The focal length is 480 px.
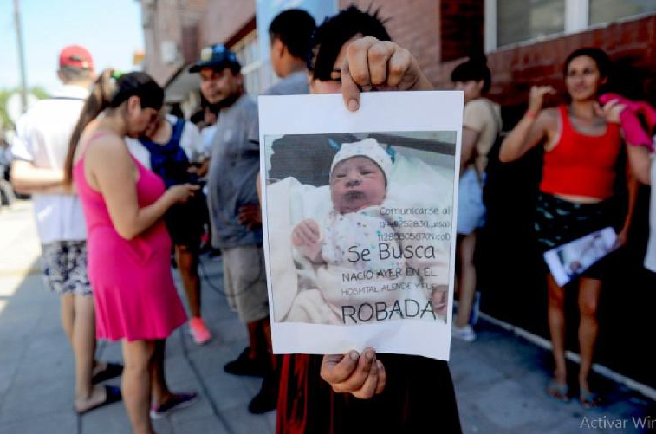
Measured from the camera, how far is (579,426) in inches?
94.3

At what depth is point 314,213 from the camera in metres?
0.89

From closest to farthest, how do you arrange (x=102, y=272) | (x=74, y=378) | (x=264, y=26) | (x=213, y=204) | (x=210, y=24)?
(x=102, y=272), (x=213, y=204), (x=74, y=378), (x=264, y=26), (x=210, y=24)

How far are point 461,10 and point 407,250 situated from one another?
332 centimetres

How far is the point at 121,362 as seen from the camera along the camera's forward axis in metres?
3.42

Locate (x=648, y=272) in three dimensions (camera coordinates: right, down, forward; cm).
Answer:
(167, 29, 248)

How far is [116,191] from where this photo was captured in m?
1.89

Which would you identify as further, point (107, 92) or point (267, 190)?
point (107, 92)

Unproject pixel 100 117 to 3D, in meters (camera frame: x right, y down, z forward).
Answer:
(-1.01, -0.44, 2.11)

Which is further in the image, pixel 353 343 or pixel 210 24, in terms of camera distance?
pixel 210 24

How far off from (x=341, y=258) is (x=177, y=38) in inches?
568

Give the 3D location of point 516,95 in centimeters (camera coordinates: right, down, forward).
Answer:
(124, -80, 315)

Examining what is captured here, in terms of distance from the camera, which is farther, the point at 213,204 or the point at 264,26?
the point at 264,26

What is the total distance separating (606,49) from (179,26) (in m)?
12.9

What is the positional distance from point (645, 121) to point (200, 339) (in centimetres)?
315

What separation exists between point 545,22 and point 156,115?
2.70 m

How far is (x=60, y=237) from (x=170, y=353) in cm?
126

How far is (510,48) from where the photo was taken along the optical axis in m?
3.17

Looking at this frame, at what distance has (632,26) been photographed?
8.02 ft

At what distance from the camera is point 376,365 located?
3.11 feet

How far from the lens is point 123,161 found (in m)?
1.90

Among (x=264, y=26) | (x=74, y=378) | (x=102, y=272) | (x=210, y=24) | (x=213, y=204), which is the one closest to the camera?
(x=102, y=272)

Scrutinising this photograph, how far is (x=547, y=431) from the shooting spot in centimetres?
238
